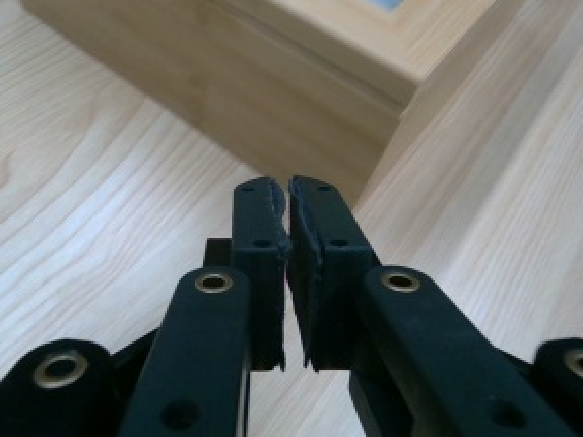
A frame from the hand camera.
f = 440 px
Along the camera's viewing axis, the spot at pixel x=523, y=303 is 0.20m out.
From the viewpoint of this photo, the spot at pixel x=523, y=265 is 0.21m away.
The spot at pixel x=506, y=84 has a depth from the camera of 0.28m.
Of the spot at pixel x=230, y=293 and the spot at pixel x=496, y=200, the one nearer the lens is the spot at pixel x=230, y=293.
